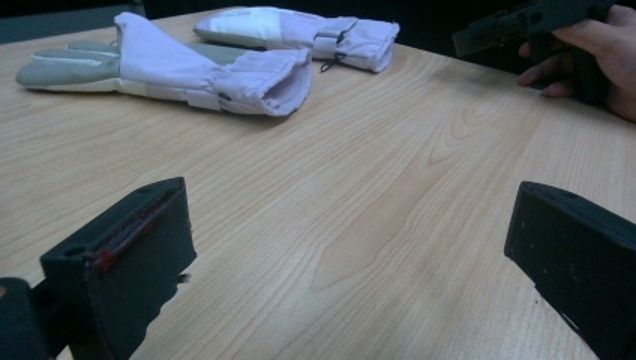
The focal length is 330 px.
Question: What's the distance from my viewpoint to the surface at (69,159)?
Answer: ~20.9 cm

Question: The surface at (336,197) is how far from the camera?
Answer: ~19.6 cm

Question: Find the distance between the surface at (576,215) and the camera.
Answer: ~7.1 cm

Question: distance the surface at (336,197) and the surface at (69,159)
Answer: ~17.4 cm

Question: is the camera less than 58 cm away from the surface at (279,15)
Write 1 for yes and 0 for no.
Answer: 1

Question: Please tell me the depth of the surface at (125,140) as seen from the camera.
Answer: ~23.0 cm

